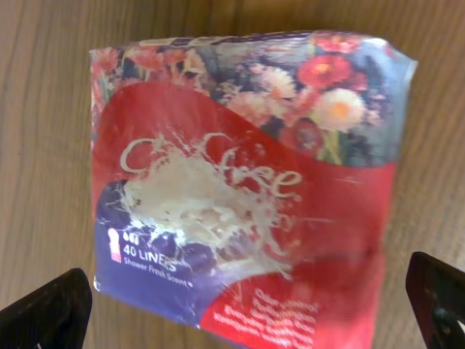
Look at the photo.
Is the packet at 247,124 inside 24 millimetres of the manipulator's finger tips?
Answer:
no
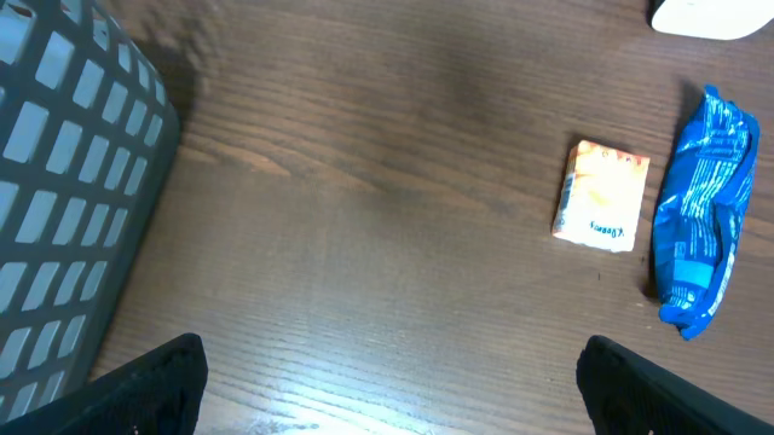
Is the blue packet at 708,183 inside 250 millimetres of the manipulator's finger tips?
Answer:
no
